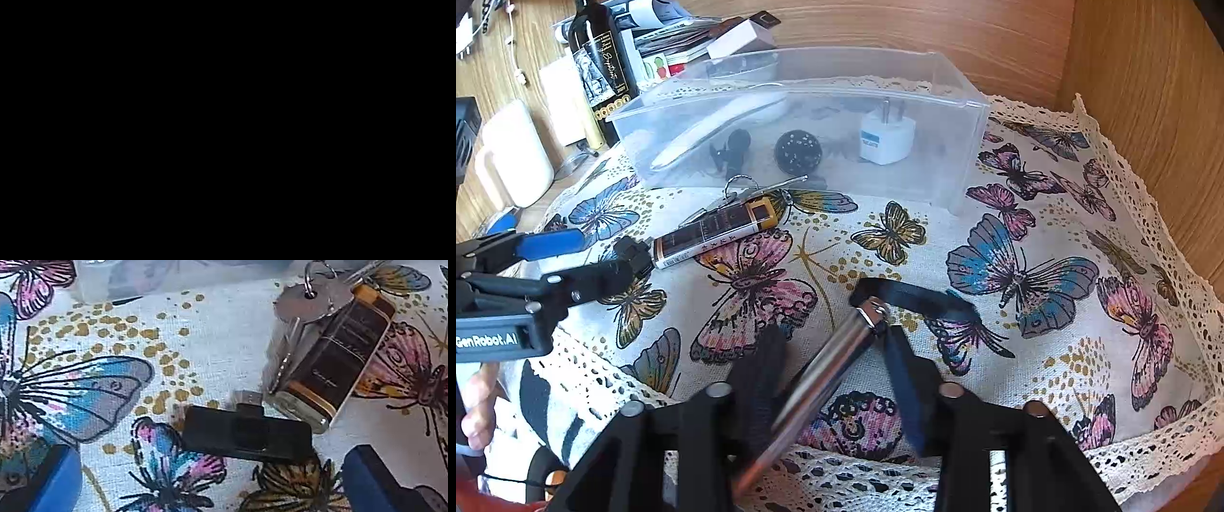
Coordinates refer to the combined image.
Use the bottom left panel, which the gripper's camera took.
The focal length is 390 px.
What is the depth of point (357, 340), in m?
0.149
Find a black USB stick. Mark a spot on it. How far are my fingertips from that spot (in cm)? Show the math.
Where the fingertips would meet: pixel (211, 448), depth ~ 13.1 cm
Black USB stick: pixel (247, 435), depth ~ 12.5 cm
Forward = object depth - fingertip depth = 12.5 - 13.1 = -0.6 cm
Right of the fingertips ~ 1.2 cm
Down from the fingertips ~ -0.6 cm
Total distance = sqrt(forward**2 + right**2 + down**2) = sqrt((-0.6)**2 + 1.2**2 + (-0.6)**2) = 1.5 cm
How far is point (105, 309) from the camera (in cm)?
15.7
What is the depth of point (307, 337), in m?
0.157
